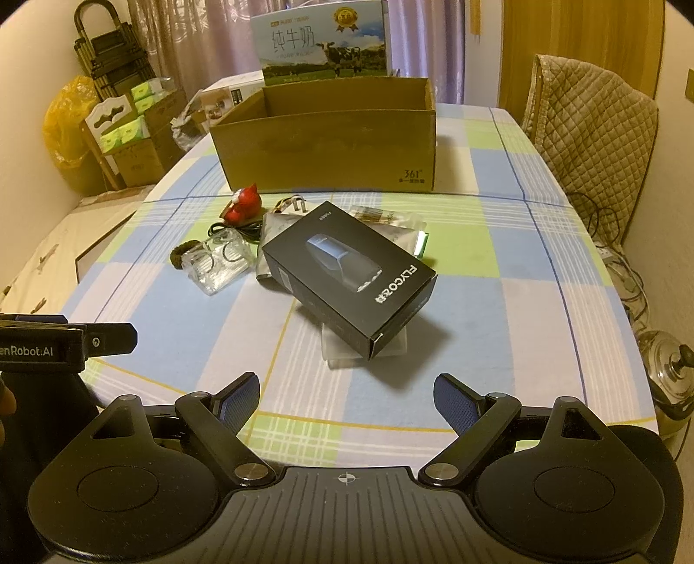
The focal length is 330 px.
Operator: How broad is the black box at column 352, row 279?
A) 86 millimetres
B) 43 millimetres
Robot: A
Operator: Which of these two is further from the camera: the black box at column 352, row 279, the cardboard box at column 365, row 132?
A) the cardboard box
B) the black box
Robot: A
